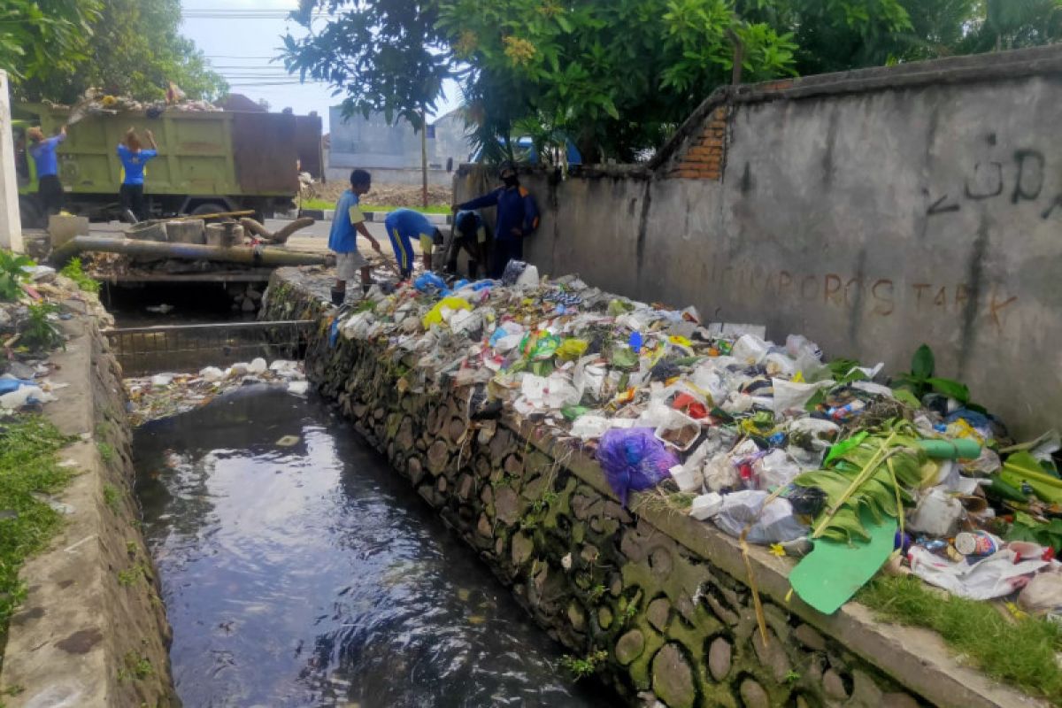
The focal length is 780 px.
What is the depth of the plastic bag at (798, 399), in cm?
404.3
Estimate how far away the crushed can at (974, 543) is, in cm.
293.2
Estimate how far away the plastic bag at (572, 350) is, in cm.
533.6
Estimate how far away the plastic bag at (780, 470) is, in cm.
337.2
